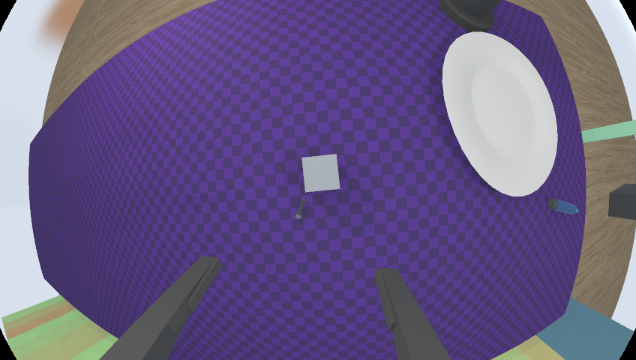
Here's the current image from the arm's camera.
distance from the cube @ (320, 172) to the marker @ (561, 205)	14 inches
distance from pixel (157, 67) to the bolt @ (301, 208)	12 inches
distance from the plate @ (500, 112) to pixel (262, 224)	12 inches
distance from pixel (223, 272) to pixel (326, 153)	7 inches
